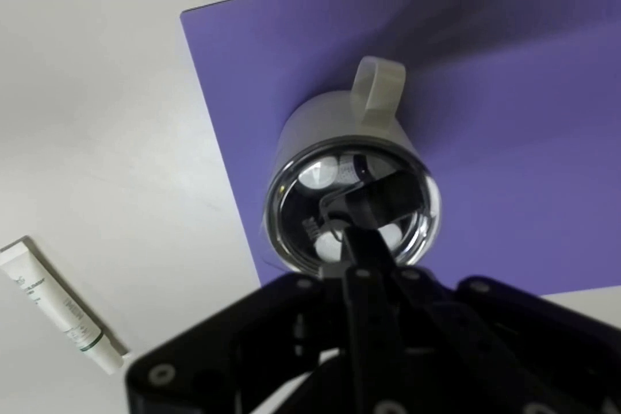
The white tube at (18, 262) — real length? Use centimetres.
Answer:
Probably 14.0 cm.
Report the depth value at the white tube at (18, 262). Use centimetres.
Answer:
It's roughly 34.1 cm from the lens.
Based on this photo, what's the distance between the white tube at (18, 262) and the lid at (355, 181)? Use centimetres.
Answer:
It comes to 28.9 cm.
